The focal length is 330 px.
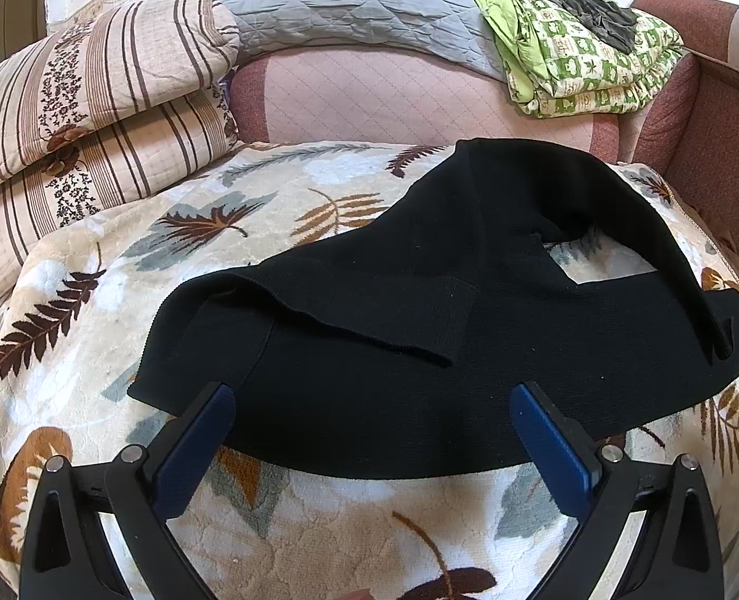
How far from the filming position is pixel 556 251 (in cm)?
27.2

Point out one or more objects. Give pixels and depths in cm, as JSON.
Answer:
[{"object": "folded green-patterned blanket", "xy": [590, 64], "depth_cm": 32.6}, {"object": "leaf-patterned blanket", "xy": [336, 524], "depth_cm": 12.5}, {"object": "grey quilt", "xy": [347, 17], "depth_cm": 39.0}]

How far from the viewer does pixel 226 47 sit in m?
0.268

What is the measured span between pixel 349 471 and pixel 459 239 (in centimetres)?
17.3

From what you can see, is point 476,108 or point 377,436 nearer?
point 377,436

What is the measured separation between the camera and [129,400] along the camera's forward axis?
0.155 meters

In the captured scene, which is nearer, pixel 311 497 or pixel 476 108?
pixel 311 497

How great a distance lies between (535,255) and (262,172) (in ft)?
1.103

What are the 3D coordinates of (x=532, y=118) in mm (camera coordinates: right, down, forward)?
(290, -320, 462)

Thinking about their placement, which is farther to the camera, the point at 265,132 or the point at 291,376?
the point at 265,132

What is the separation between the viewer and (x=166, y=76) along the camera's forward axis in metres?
0.244

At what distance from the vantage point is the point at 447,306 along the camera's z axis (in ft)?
0.583

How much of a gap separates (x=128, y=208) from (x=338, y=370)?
345 mm

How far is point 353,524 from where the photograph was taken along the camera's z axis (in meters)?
0.125

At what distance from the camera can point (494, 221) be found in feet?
0.839

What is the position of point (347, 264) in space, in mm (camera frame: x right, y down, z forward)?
(-14, -23, 206)

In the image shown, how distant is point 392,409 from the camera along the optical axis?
156 millimetres

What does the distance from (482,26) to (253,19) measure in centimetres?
39.8
